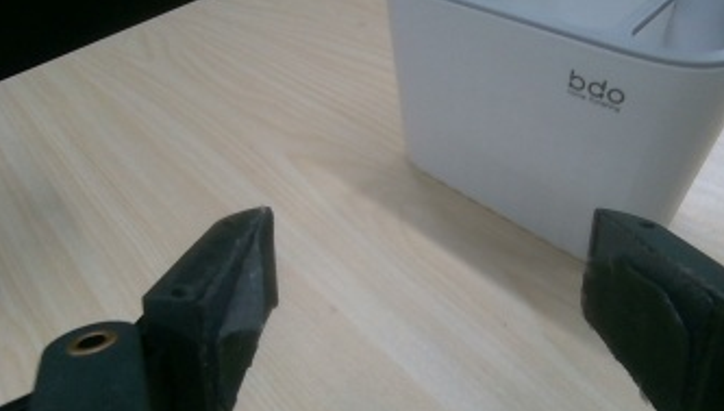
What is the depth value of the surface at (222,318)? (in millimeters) 73
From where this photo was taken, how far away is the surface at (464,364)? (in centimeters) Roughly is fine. 20
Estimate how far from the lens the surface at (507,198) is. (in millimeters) 228
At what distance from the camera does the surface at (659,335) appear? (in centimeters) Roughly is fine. 7
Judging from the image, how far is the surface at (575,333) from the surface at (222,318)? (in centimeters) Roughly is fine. 17
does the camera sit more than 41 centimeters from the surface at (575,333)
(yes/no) no
